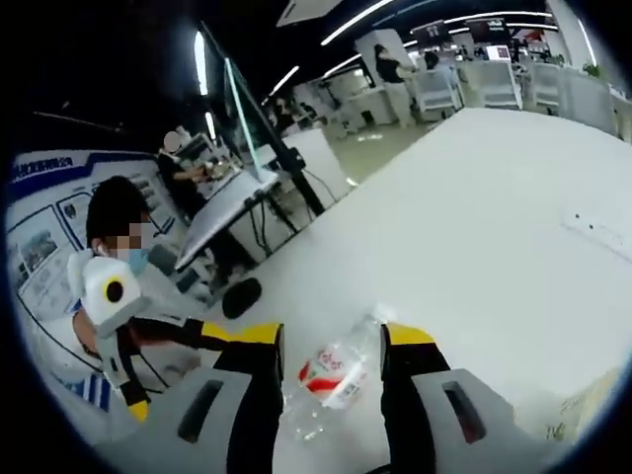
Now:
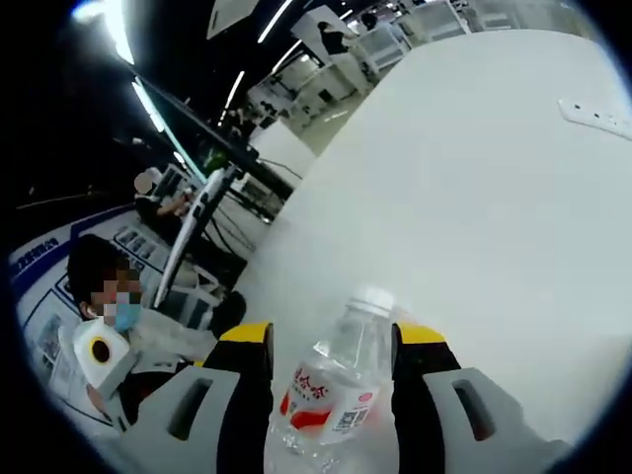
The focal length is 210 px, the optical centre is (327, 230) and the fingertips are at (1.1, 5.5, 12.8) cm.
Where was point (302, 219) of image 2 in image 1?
[330, 239]
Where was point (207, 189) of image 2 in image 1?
[263, 186]
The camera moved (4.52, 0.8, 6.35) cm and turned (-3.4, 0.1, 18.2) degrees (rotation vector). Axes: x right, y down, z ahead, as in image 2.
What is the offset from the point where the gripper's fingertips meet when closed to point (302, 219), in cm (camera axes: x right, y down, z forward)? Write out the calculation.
Same point in image 1: (330, 239)
Lens distortion: small
Corrected for the turn = (330, 239) rotated by (3.4, -0.1, -18.2) degrees = (330, 225)
Parallax in x = 330 − 302 = 28 px
Pixels from centre = 330 − 327 = 3 px
Depth = (focal length × move right − pixels from centre × move ahead) ÷ parallax = (210 × 4.52 − 3 × 6.35) ÷ 28 = (949.2 − 19.05) ÷ 28 = 930.15 ÷ 28 = 33.2 cm
Right of the camera = (x − centre x) × depth ÷ focal length = (302 − 327) × 33.2 ÷ 210 = -4.0 cm
Down from the camera = (y − centre y) × depth ÷ focal length = (219 − 230) × 33.2 ÷ 210 = -1.7 cm
Offset = (right, down, depth) − fingertips = (-4.0, -1.7, 33.2) − (1.1, 5.5, 12.8) = (-5.1, -7.2, 20.4) cm
Between the fingers? no
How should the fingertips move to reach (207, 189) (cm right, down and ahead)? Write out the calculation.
Same point in image 1: (263, 186)
Lens distortion: too large to triangulate
Estimated depth ≈ 27.4 cm
Right of the camera ≈ -18.0 cm
Down from the camera ≈ -6.2 cm
Offset = (right, down, depth) − fingertips = (-18.0, -6.2, 27.4) − (1.1, 5.5, 12.8) = (-19.1, -11.7, 14.6) cm
Between the fingers? no
